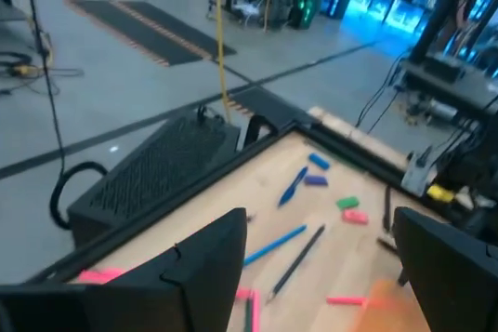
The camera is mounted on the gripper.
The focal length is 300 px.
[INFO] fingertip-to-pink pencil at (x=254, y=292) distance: 32.1 cm
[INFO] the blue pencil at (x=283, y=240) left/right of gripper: Left
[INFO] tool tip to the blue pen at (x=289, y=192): 44.5 cm
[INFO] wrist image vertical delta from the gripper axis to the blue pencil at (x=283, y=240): Down by 20.7 cm
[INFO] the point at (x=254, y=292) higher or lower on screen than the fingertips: Lower
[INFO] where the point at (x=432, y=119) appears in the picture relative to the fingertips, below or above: Above
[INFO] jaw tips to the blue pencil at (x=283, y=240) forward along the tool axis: 30.7 cm
